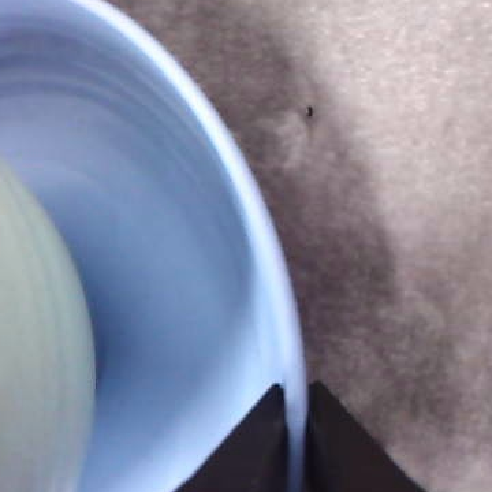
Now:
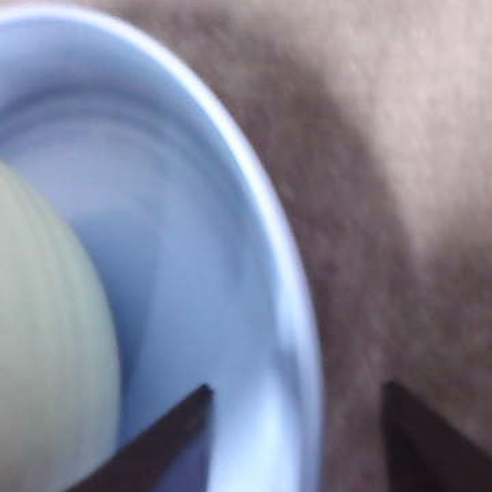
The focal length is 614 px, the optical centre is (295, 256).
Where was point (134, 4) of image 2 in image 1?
out of view
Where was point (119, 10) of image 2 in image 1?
out of view
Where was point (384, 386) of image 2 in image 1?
on the gripper
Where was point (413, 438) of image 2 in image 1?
on the gripper
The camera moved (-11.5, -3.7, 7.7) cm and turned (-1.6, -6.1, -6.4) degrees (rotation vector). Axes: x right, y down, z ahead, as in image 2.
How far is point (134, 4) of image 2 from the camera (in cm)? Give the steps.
In image 1: out of view, so can't triangulate
Estimated depth ≈ 17.2 cm
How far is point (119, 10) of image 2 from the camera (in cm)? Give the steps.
In image 1: out of view, so can't triangulate
Estimated depth ≈ 17.5 cm
